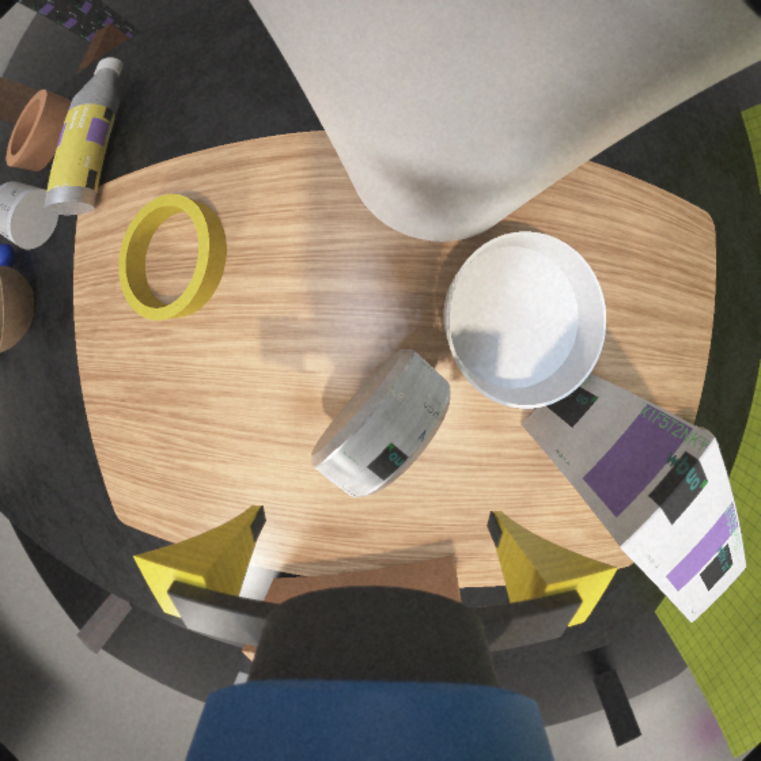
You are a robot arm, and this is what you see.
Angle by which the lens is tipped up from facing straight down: 15 degrees
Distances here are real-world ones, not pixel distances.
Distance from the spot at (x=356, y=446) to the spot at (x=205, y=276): 15.3 centimetres
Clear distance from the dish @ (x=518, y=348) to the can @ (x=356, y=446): 1.0 centimetres
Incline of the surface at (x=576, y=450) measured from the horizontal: 90 degrees
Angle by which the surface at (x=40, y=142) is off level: 90 degrees
